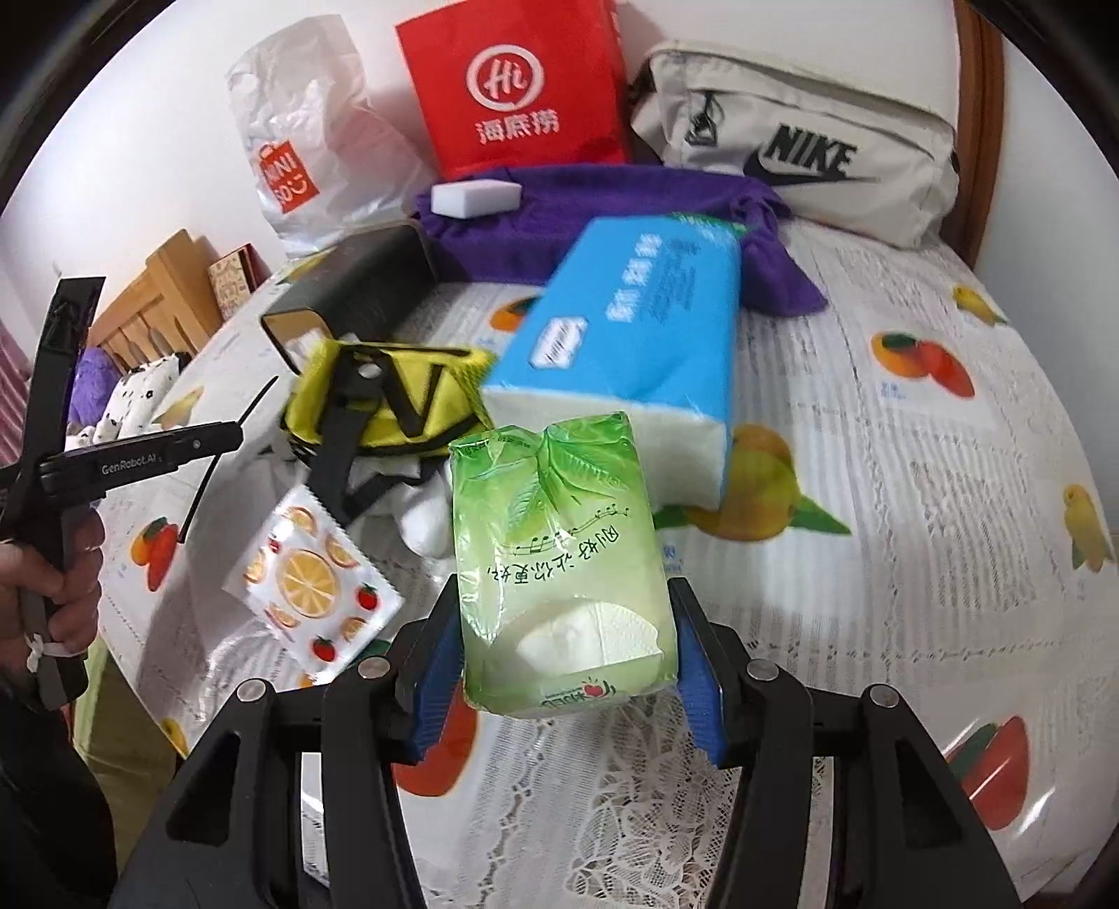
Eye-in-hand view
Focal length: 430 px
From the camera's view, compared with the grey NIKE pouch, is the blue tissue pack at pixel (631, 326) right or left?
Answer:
left
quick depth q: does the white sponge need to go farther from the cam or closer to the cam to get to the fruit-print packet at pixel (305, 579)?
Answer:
closer
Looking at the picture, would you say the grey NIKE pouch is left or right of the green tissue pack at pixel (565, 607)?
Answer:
right
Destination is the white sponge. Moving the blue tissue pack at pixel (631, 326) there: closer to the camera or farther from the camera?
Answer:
farther
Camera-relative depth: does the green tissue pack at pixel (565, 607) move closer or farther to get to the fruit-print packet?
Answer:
farther
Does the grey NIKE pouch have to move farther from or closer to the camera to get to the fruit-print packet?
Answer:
closer
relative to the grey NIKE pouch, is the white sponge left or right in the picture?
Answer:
left
